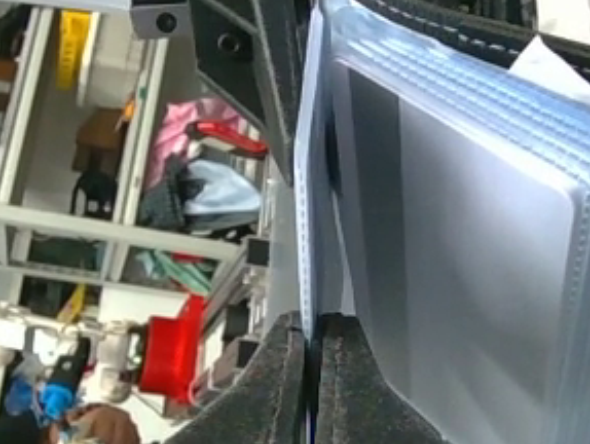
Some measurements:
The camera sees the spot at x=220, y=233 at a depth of 2196 mm.
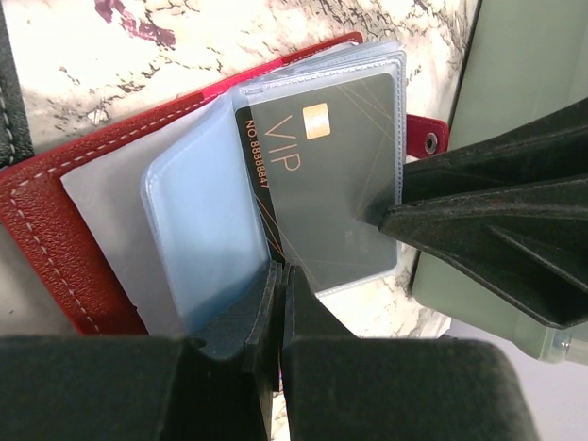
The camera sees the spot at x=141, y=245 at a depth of 97 mm.
